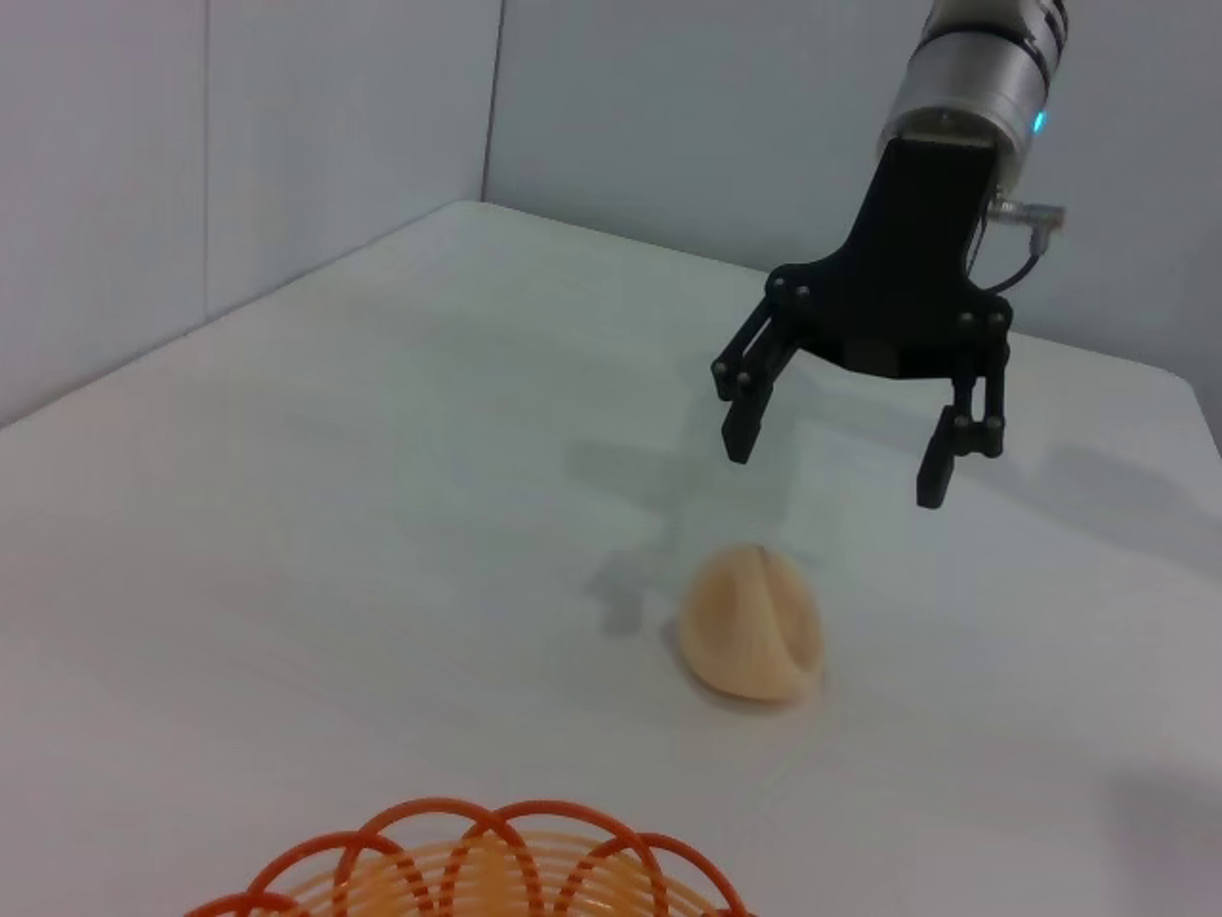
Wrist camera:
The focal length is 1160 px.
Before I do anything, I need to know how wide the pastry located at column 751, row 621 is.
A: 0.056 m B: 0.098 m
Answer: A
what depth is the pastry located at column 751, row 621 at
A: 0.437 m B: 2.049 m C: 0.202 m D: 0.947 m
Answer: A
